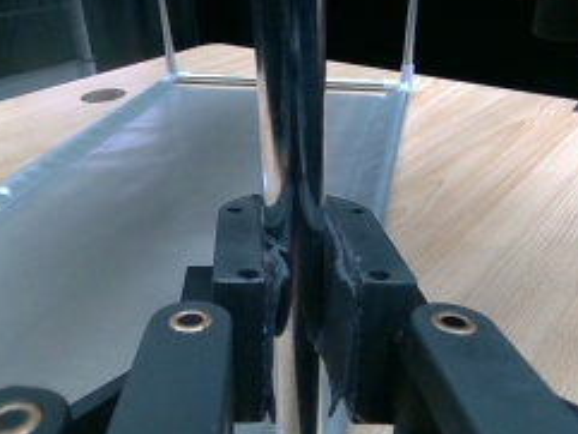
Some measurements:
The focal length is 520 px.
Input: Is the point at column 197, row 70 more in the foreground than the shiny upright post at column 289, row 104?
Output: No.
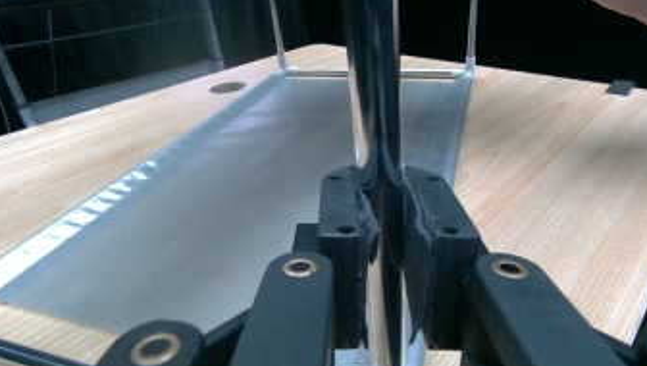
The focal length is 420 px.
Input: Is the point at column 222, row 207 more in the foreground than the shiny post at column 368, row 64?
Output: No.
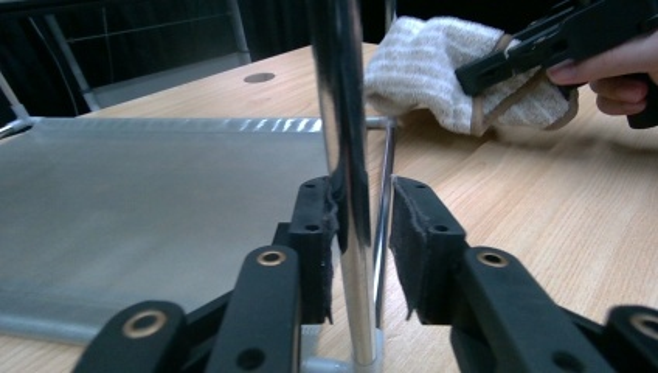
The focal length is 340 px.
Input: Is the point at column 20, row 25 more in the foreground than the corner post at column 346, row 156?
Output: No.
